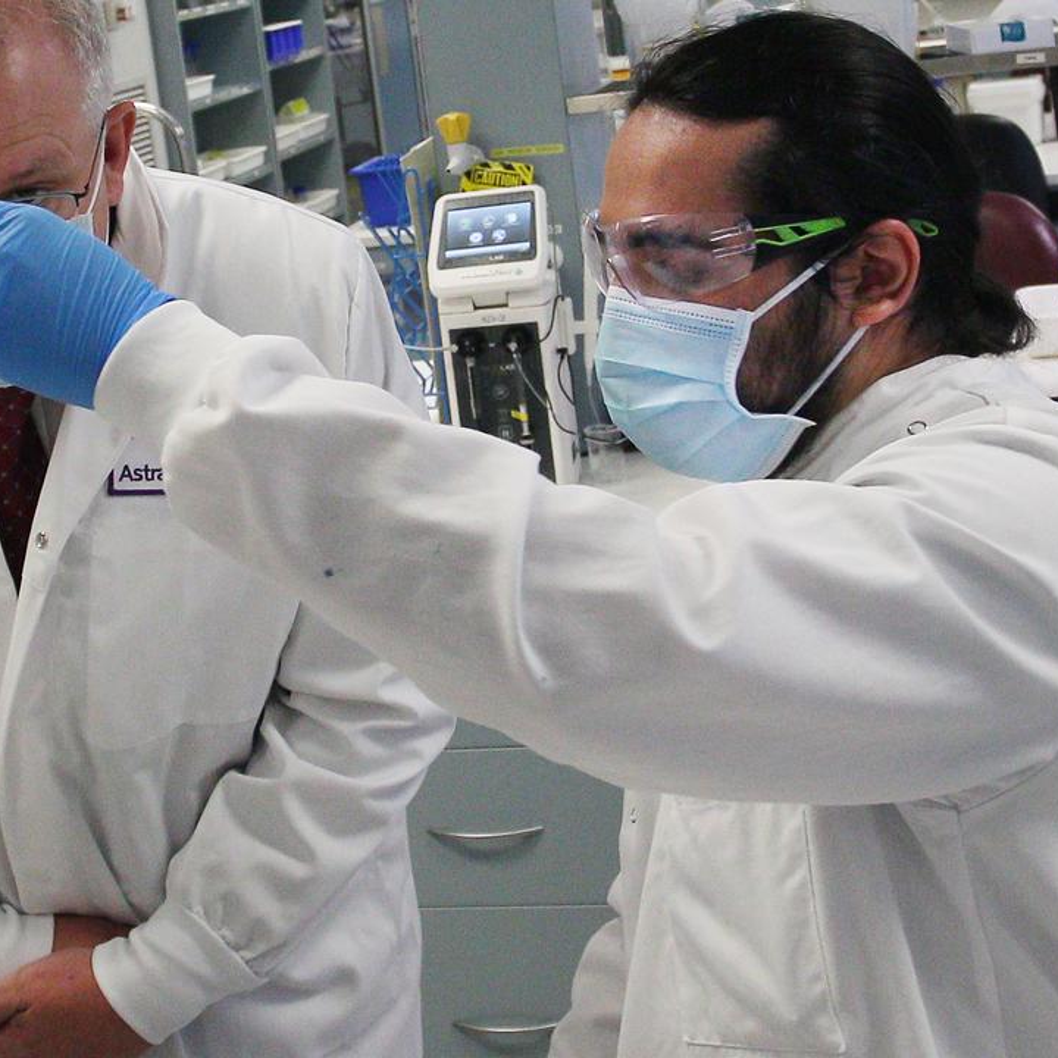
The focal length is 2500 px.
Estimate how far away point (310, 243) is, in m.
1.66
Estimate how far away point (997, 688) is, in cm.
117.6
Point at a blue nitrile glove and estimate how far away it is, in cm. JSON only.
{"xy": [8, 293], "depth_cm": 126.7}
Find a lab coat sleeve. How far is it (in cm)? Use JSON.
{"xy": [653, 597], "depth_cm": 114.1}
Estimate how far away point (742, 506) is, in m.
1.19
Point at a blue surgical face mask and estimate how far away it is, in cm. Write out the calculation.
Pixel: (697, 384)
Edges: (598, 332), (795, 441)
Apparent span = sqrt((795 - 598)^2 + (441 - 332)^2) = 225 px
Physical span ≈ 13.5 cm
Distance = focal length * physical span / apparent span = 2500 * 13.5 / 225 = 150.0 cm
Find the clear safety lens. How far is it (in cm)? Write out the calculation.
Pixel: (670, 253)
Edges: (585, 254), (758, 254)
Apparent span = 758 - 585 = 173 px
Physical span ≈ 10.0 cm
Distance = focal length * physical span / apparent span = 2500 * 10.0 / 173 = 144.5 cm
